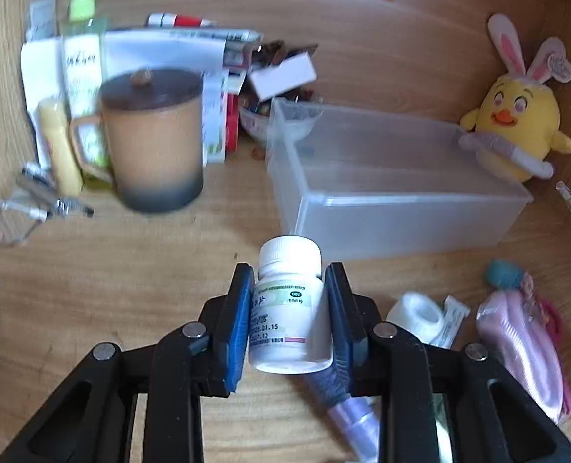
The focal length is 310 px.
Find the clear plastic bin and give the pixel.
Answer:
(395, 192)

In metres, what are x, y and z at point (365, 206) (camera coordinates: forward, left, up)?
(0.201, -0.055, 0.017)

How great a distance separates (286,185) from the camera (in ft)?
0.779

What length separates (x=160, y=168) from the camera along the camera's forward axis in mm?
227

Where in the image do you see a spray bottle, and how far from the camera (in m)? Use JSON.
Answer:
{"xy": [83, 39], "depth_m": 0.167}

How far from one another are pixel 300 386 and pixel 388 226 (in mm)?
134

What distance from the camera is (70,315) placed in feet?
0.576

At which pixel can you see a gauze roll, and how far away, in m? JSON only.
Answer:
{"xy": [420, 312], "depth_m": 0.195}

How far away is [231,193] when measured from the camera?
29.9 centimetres

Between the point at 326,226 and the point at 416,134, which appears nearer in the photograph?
the point at 326,226

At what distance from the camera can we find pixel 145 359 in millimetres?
72

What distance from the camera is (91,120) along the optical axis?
208 millimetres

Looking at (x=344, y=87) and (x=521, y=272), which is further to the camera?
(x=344, y=87)

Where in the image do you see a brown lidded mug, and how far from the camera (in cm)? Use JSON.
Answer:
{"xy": [150, 143], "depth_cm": 20.8}

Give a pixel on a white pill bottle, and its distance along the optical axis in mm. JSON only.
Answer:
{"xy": [289, 312], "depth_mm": 94}

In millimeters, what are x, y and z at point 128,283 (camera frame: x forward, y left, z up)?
(208, 119, -42)

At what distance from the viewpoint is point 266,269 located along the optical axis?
111 millimetres

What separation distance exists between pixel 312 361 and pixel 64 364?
17.5 centimetres

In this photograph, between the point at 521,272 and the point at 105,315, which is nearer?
the point at 105,315

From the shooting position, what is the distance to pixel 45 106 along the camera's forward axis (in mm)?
192

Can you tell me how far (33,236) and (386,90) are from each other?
49.2 centimetres

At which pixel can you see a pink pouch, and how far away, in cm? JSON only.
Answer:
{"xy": [524, 347], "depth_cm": 15.0}

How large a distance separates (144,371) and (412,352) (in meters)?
0.068
